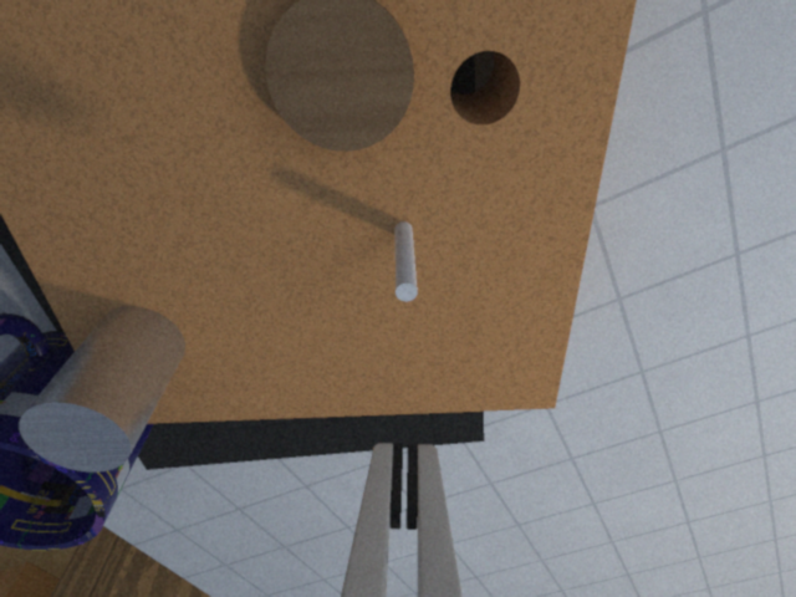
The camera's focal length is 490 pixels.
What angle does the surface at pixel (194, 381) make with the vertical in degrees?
90
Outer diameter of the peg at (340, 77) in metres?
0.042
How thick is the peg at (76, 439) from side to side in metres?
0.034
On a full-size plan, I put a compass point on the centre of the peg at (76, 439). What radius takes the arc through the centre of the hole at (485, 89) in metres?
0.164
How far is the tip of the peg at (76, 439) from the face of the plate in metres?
0.052
